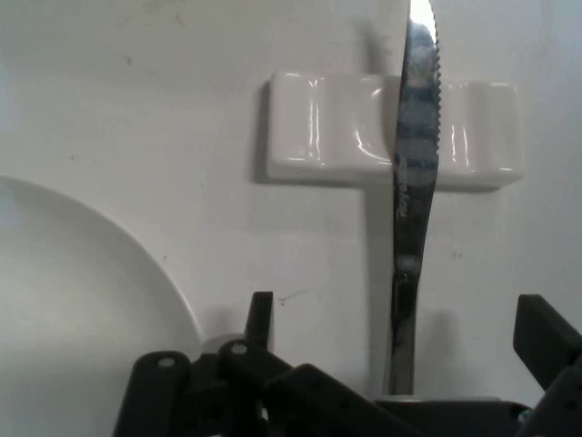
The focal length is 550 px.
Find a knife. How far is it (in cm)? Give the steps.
Position in the image: (415, 200)
Edges: (393, 196), (432, 198)
Size in the image = sqrt((432 - 393)^2 + (198 - 196)^2) = 39 px
Real size ≈ 1.5 cm
Depth = focal length * real size / size in the image = 550 * 1.5 / 39 = 21.2 cm
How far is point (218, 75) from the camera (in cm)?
22.2
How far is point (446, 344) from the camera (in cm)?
22.2
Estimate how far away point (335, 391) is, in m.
0.11
